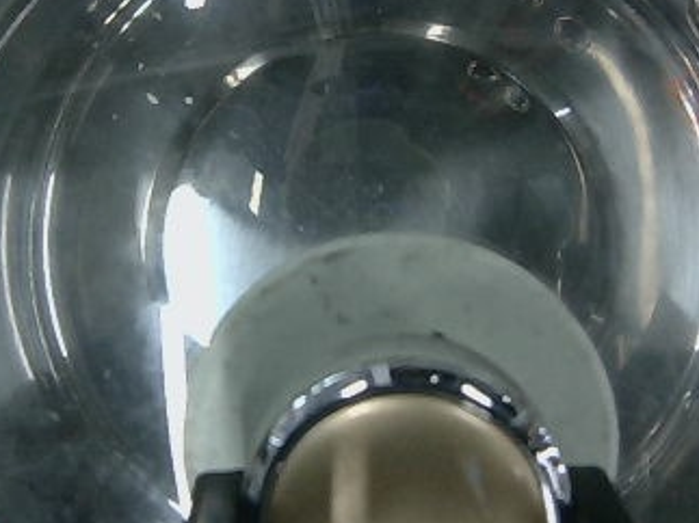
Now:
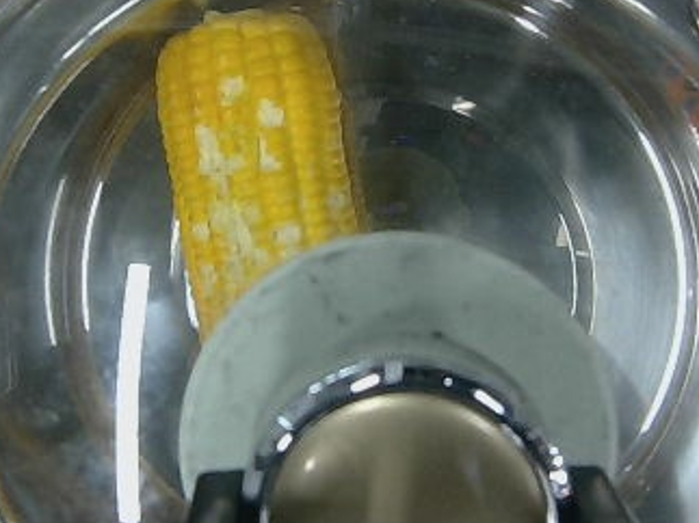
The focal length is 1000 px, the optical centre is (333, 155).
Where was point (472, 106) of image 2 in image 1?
[449, 30]
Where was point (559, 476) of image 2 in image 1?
moved
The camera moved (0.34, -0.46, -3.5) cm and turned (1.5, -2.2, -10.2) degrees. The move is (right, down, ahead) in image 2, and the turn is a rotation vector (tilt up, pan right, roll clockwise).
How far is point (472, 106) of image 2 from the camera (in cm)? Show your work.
Same point in image 1: (449, 30)
Lens distortion: small
Without the rotation = (449, 30) rotated by (-1.5, 2.2, 10.2) degrees = (506, 82)
Parallax in x = 506 - 472 = 34 px
Pixels from centre = 506 - 333 = 173 px
Depth = (focal length * move right - pixels from centre * move ahead) / parallax = (1000 * 0.34 - 173 * (-3.5)) / 34 = (340 - (-605.5)) / 34 = 945.5 / 34 = 27.8 cm
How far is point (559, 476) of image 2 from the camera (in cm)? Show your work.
Same point in image 1: it moved, so can't triangulate
Estimated depth ≈ 13.5 cm
